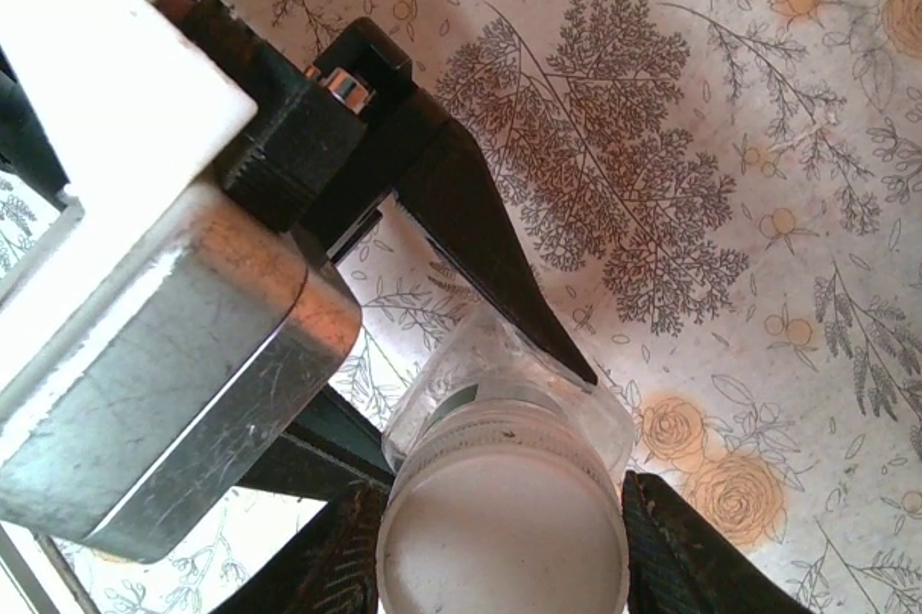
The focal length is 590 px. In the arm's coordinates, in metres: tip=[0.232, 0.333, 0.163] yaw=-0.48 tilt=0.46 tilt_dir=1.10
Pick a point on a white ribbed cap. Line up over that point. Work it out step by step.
White ribbed cap: at (500, 555)
Spot straight below the gripper: (499, 507)
Offset right in the image ≈ 0.000 m
Offset up in the image ≈ -0.004 m
Image right, in the arm's axes = (cos(yaw), sin(yaw)) = (cos(-0.48), sin(-0.48)) = (0.887, -0.462)
Image up, in the arm's axes = (-sin(yaw), cos(yaw)) = (0.462, 0.887)
Move = offset right · image right + offset up · image up = 0.000 · (0.887, -0.462) + (-0.004) · (0.462, 0.887) = (-0.002, -0.004) m
Goal = tip + move = (0.232, 0.333) + (-0.002, -0.004) = (0.230, 0.329) m
Length of the move = √((-0.002)² + (-0.004)²) = 0.004 m
Lined up already (within 0.02 m)? 0.004 < 0.02, so yes
